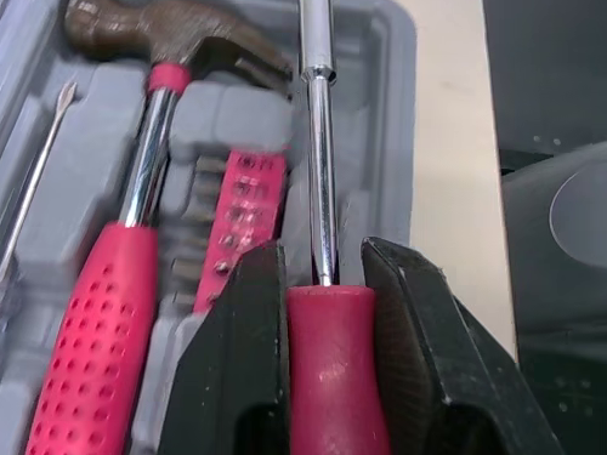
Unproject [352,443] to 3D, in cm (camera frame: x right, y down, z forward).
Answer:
(0.7, 3.2, 7.3)

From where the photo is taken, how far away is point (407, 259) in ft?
0.28

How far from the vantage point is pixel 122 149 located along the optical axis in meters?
0.13

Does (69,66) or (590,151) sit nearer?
(69,66)

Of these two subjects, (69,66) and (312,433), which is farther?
(69,66)

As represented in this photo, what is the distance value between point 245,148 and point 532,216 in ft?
0.61

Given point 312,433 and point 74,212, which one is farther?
point 74,212

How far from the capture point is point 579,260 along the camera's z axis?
0.24 m

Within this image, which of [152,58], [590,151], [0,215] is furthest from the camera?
[590,151]

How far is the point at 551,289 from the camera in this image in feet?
0.82

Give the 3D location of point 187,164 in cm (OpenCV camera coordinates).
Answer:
(-3.3, -1.8, 13.5)

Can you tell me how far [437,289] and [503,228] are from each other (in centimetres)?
8.8

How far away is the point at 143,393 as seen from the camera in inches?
4.37

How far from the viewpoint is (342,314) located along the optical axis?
8.1cm

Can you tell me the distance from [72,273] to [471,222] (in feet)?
0.38

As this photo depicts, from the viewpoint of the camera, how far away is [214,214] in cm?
12.8

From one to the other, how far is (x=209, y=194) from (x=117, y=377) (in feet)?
0.17

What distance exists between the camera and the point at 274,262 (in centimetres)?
8.6

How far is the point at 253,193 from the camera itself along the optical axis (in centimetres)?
12.7

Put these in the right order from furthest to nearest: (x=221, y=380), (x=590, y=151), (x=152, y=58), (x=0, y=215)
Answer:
(x=590, y=151), (x=152, y=58), (x=0, y=215), (x=221, y=380)

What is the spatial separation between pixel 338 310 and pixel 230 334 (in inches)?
0.80

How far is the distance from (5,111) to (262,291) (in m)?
0.10

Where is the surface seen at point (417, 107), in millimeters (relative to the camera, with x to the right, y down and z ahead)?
(39, -41, 164)
